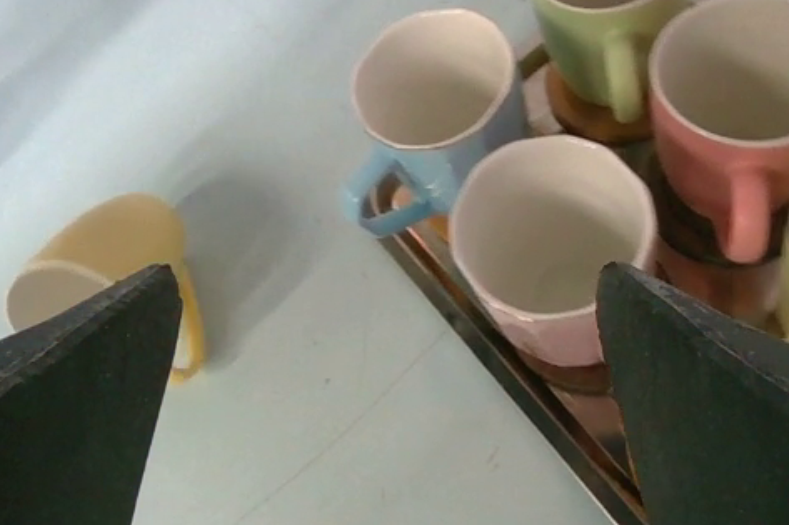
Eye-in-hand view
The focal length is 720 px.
To increase the gap between the yellow cup located at x=125, y=237 and the pink cup located at x=754, y=74 by moving only the yellow cup located at x=125, y=237, do I sweep it right or left in the image?

left

Which side of the pink cup located at x=754, y=74, right or left, should a spoon go if it must sit between the pink cup located at x=754, y=74 and the yellow cup located at x=125, y=237 in the picture?

left

